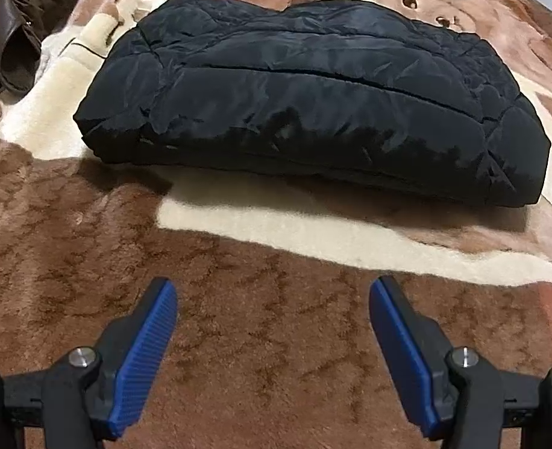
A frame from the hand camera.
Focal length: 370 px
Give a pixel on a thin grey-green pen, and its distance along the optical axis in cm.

thin grey-green pen not found

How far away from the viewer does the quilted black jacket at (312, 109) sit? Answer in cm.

approx. 30.1 centimetres

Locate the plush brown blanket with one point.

(35, 254)

